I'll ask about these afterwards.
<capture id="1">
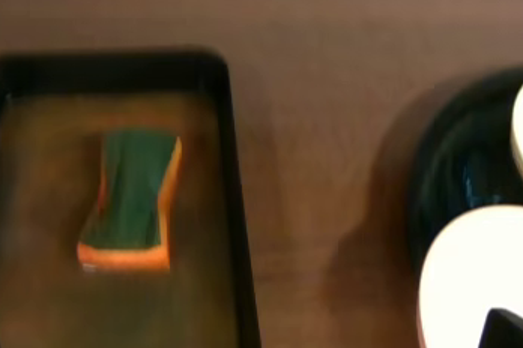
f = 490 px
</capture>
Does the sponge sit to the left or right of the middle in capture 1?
left
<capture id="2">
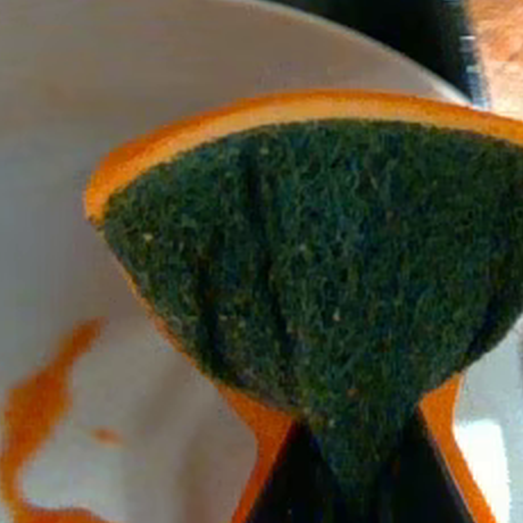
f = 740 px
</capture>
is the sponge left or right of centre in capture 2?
right
